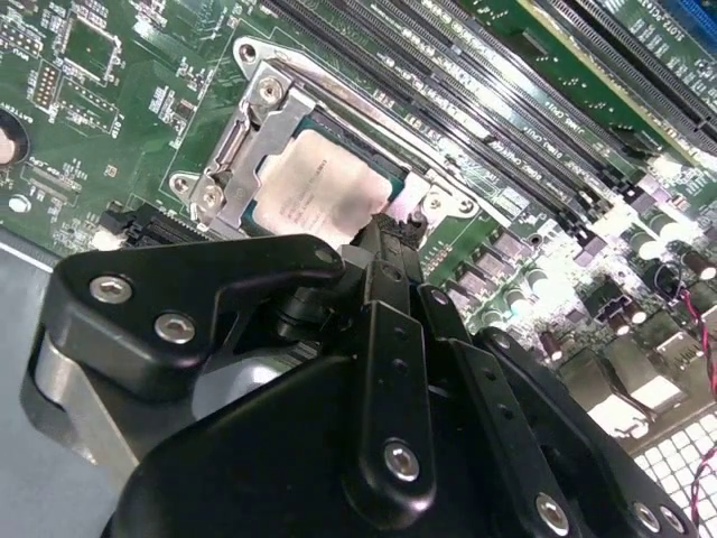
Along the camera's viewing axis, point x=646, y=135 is 12.7 centimetres out.
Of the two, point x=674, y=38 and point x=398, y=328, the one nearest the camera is point x=398, y=328.
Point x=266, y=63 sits 14.2 centimetres from the camera.
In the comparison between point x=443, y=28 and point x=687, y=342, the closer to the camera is point x=443, y=28.
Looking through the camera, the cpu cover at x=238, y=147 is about 15.6 centimetres away.
